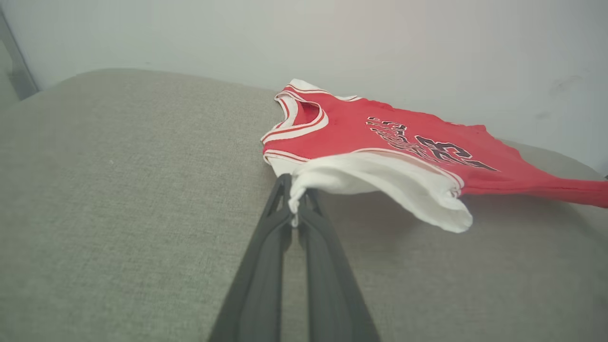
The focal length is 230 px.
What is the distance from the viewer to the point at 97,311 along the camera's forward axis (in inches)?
5.25

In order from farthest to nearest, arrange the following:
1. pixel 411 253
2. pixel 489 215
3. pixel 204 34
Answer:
pixel 204 34
pixel 489 215
pixel 411 253

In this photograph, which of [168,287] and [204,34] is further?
[204,34]

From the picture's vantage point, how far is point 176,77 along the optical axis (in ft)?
1.280

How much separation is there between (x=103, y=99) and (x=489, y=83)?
0.831 metres

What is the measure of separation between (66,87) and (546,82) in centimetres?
104.7

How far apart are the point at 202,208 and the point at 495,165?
0.351m

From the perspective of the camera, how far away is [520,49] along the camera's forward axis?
1.781ft

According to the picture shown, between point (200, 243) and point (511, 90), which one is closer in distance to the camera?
point (200, 243)

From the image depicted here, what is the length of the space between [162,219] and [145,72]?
1.069 ft

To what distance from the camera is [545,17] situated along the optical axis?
0.497 meters

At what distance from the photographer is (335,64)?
1.879 ft

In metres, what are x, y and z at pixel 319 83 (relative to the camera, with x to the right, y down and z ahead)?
(0.042, -0.209, 0.601)

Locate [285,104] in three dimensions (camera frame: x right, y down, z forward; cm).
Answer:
(-2.8, -9.3, 36.2)

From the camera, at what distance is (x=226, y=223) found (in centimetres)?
19.1

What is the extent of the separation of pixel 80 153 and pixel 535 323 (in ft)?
1.458

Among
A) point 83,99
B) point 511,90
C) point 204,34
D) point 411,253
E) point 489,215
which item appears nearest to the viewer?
point 411,253

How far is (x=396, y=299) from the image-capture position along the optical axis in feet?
0.577

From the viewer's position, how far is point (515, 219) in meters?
0.264

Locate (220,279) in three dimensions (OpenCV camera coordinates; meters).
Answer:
(-0.059, 0.082, 0.161)

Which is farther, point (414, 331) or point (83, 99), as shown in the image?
point (83, 99)

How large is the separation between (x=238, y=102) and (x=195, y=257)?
245 mm

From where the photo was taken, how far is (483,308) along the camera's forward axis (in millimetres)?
183
